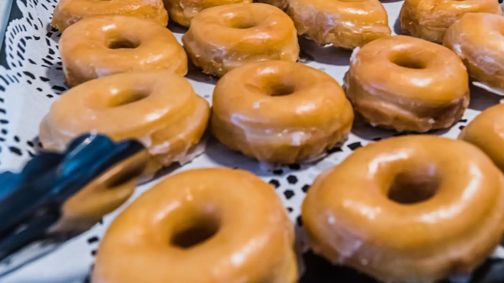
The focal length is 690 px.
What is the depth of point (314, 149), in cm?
33.8
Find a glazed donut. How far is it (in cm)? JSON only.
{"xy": [409, 210], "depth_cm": 27.4}
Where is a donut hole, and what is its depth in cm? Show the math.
Location: (412, 188)
Opposite edges: (387, 192), (440, 182)
Size in the image = √((440 − 387)² + (192 − 182)²) = 54 px
Actual size ≈ 2.4 cm
Depth = focal length × actual size ÷ size in the image = 690 × 2.4 ÷ 54 = 30.7 cm
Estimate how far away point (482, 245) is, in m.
0.275
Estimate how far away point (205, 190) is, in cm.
28.6
